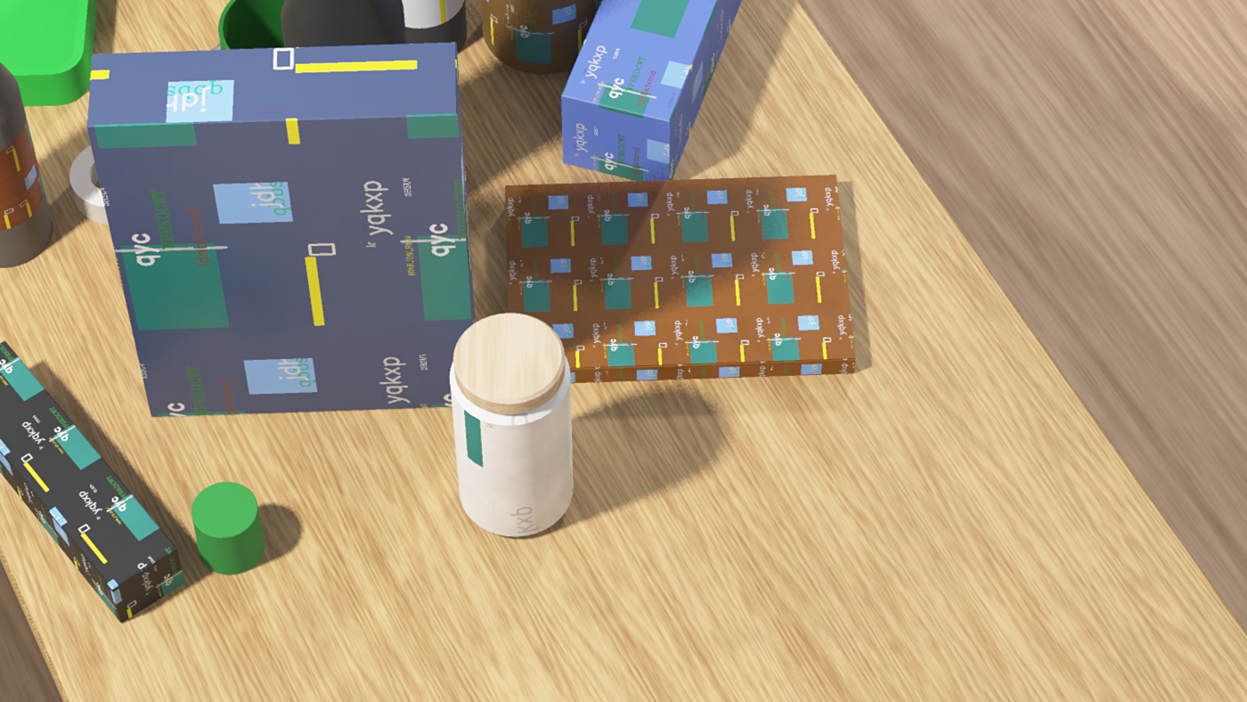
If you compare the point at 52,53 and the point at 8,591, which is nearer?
the point at 52,53

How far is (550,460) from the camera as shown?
72.38 inches

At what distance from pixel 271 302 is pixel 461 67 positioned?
0.328 m

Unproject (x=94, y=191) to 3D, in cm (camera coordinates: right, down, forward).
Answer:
(-34.9, -10.6, 203.4)

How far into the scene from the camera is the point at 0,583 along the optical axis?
262.5cm

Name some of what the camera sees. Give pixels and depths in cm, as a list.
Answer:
- cylinder (228, 527): 185.2 cm
- box (288, 224): 179.6 cm

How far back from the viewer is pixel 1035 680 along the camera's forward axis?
1.841 meters

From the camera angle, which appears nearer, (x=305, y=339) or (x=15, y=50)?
(x=305, y=339)

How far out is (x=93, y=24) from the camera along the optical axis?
213.9 centimetres

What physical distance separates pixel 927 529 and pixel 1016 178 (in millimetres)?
1033

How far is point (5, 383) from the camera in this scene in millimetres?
1916

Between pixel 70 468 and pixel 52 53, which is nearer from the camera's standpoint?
pixel 70 468

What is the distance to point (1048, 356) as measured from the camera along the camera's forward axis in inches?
77.91

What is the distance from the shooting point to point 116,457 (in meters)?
1.934

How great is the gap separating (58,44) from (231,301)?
365 mm

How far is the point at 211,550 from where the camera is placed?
1.863 metres

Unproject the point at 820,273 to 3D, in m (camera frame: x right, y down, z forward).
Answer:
(0.128, -0.051, 1.998)

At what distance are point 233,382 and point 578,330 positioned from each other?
0.222 meters
